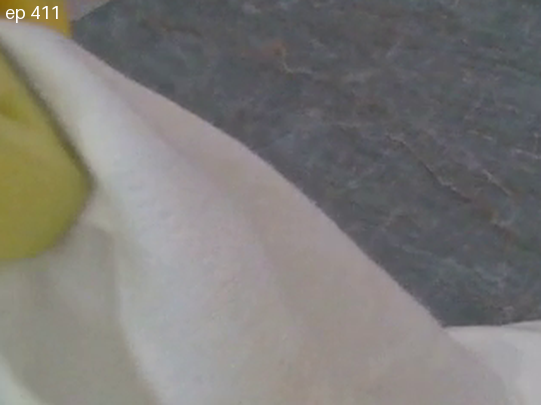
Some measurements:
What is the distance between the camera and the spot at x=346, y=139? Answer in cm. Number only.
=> 43.3
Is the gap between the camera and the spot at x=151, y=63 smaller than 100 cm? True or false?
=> True.
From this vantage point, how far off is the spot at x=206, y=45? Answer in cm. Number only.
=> 53.0
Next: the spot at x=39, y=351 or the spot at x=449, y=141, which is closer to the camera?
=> spot at x=39, y=351
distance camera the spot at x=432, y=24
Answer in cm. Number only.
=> 48.0
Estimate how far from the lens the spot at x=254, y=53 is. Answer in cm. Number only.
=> 50.8
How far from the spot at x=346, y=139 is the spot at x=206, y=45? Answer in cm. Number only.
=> 16.1
